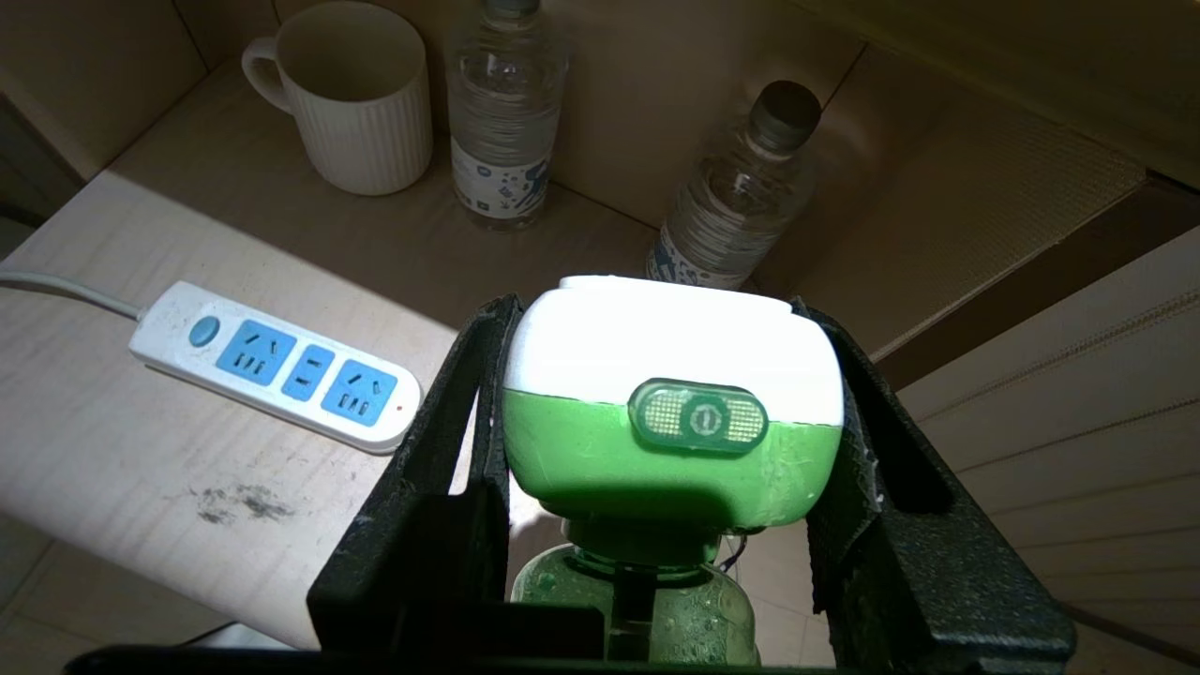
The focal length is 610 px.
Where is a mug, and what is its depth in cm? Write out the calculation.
Position in the image: (343, 50)
Endpoints: (301, 136), (422, 43)
Span in the image = sqrt((422 - 301)^2 + (136 - 43)^2) = 153 px
Real span: about 10.2 cm
Distance = focal length * real span / span in the image = 610 * 10.2 / 153 = 40.7 cm
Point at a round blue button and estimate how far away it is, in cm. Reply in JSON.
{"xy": [206, 326], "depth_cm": 35.7}
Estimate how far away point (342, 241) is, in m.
0.429
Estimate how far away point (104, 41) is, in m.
0.377
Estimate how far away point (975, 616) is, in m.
0.060
